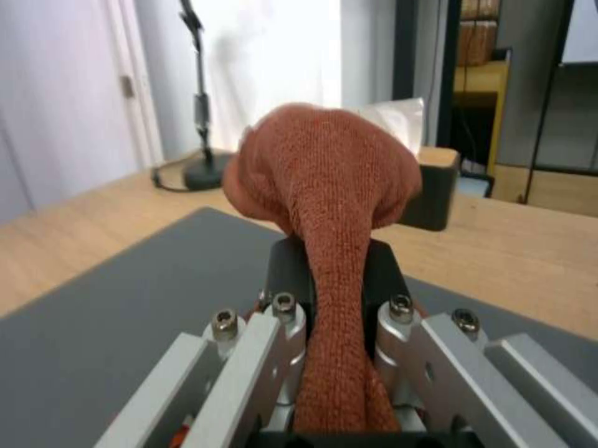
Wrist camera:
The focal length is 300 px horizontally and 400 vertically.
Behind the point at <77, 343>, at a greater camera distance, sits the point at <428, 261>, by 3.0 inches.
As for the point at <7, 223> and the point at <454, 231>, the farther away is the point at <7, 223>.
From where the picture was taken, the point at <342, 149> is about 4.8 inches away.
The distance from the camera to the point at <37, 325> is 15.0 inches.
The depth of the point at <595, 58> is 64.8 inches.
